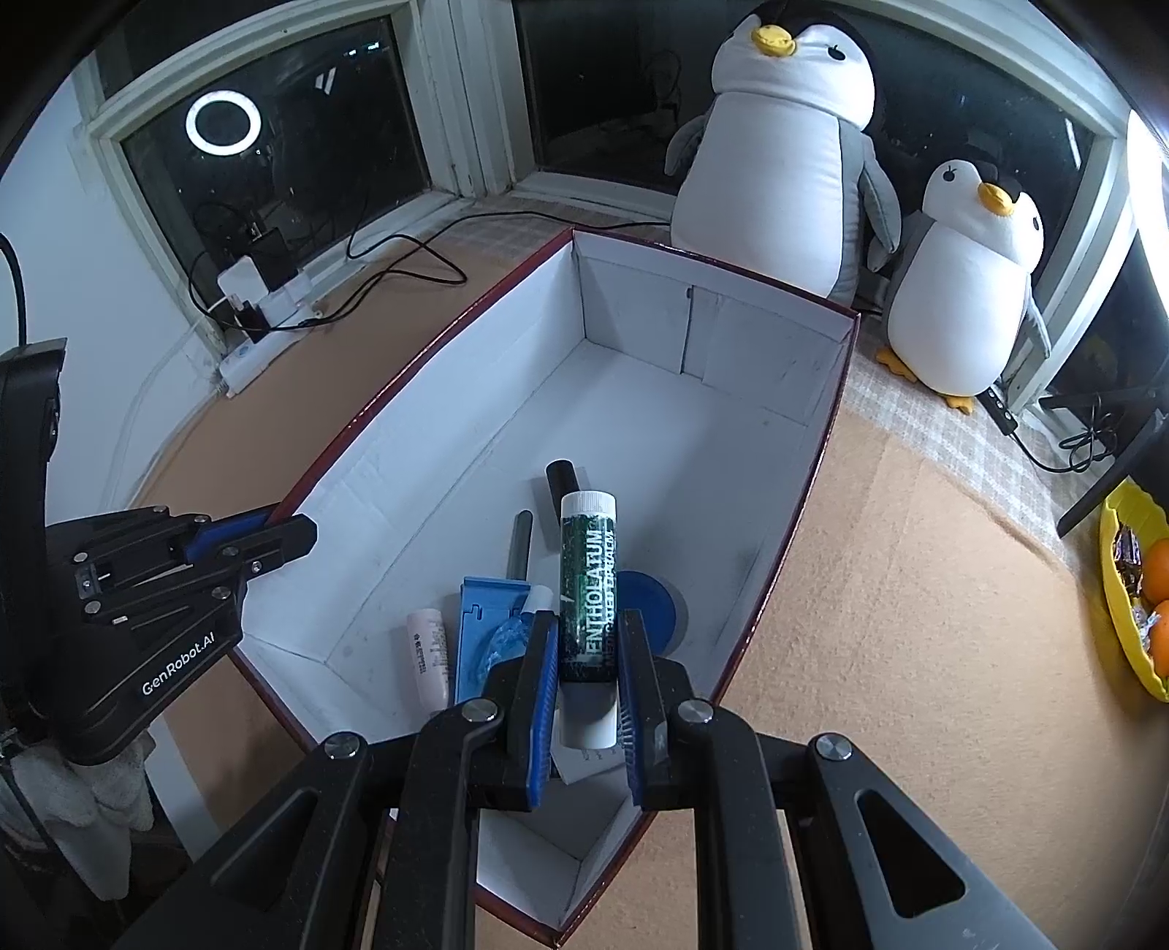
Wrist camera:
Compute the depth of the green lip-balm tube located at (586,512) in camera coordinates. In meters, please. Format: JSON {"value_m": 0.122}
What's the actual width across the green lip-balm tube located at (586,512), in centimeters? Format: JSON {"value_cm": 1.4}
